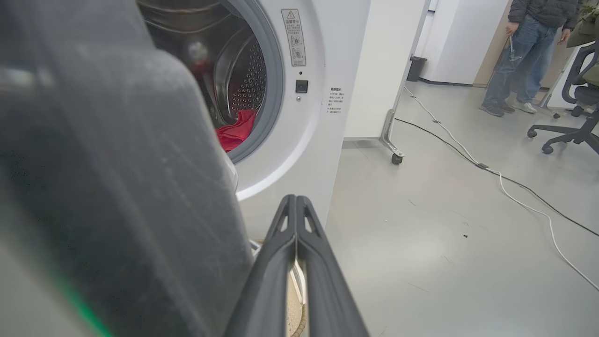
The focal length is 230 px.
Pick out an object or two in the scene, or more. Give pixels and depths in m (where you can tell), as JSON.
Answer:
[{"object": "office chair", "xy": [581, 106]}, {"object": "person", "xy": [528, 52], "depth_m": 2.008}, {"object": "door", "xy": [117, 187]}]

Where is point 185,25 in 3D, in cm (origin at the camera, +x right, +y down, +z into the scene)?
(-28.1, -38.3, 54.6)

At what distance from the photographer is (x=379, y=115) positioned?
3.795 ft

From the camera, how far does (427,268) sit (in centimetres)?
66.8

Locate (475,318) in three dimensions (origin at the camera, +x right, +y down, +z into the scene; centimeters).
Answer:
(43.9, 34.1, 55.5)

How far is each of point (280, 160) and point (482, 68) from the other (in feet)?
11.898

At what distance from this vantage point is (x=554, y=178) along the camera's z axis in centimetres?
122.6

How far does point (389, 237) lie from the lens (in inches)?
29.70

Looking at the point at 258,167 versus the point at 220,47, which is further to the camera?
the point at 220,47

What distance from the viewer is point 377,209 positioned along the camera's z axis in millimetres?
862

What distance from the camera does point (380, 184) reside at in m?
1.002

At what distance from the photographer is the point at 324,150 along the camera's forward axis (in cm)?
46.0

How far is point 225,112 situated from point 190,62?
0.528 ft

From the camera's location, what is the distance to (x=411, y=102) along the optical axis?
2146mm

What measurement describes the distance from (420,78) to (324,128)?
125.89 inches

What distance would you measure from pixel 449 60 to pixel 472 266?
9.807ft

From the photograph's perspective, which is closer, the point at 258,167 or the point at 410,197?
the point at 258,167

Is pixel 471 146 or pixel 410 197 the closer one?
pixel 410 197
